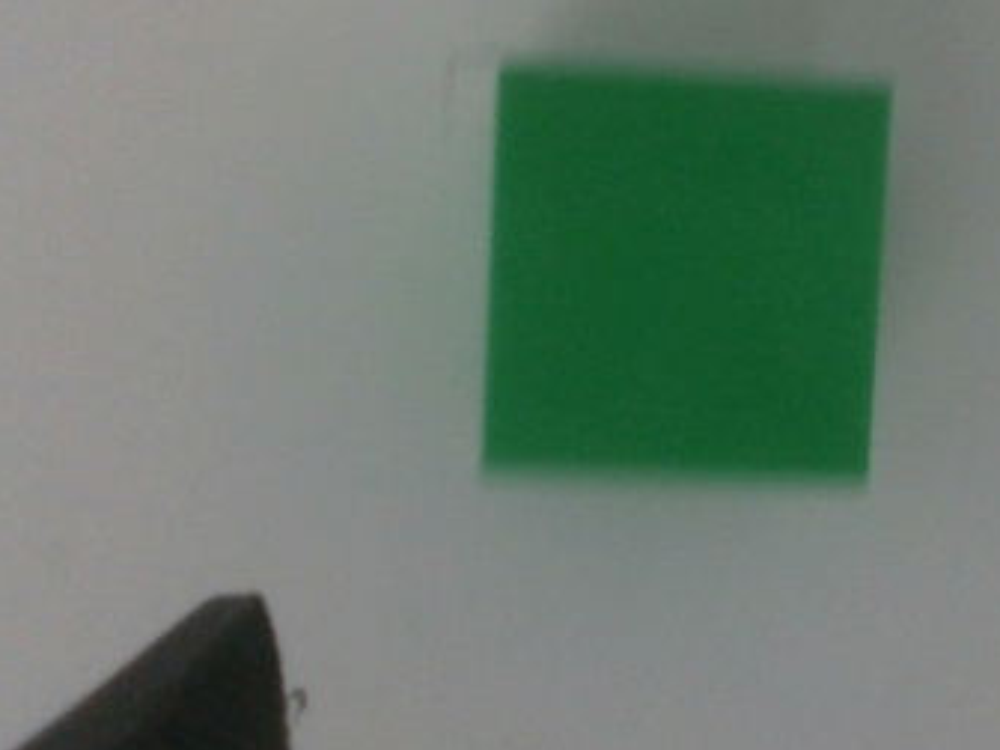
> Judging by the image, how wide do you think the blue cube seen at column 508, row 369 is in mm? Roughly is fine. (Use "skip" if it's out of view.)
skip
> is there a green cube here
yep
